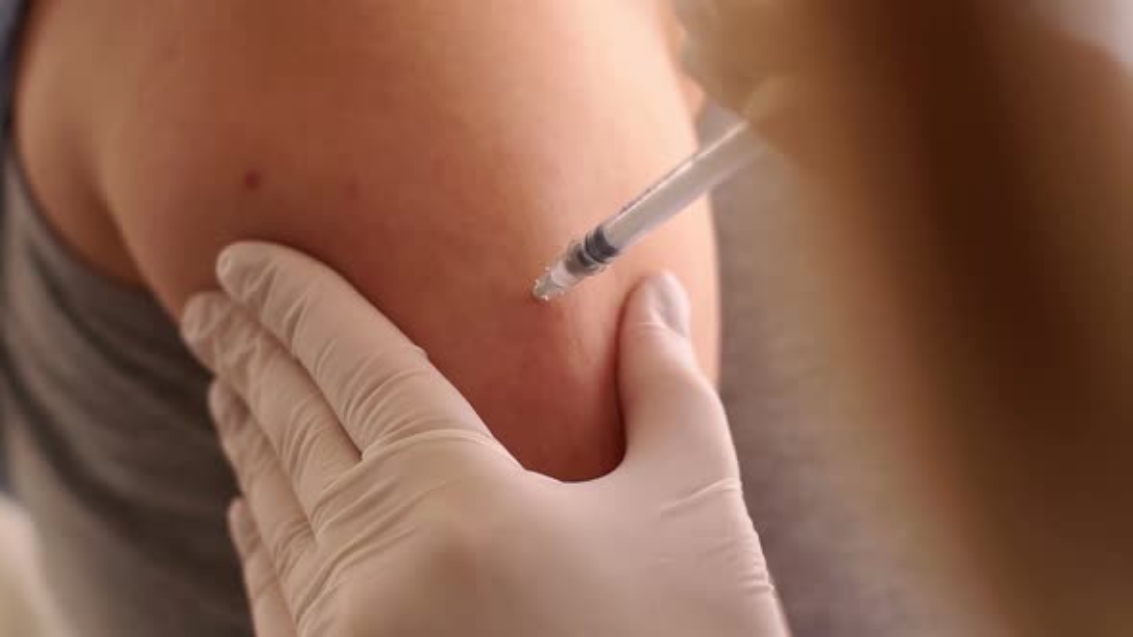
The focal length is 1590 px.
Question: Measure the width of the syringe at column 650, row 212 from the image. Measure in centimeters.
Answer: 0.8 cm

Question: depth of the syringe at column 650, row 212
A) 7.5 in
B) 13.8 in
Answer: B) 13.8 in

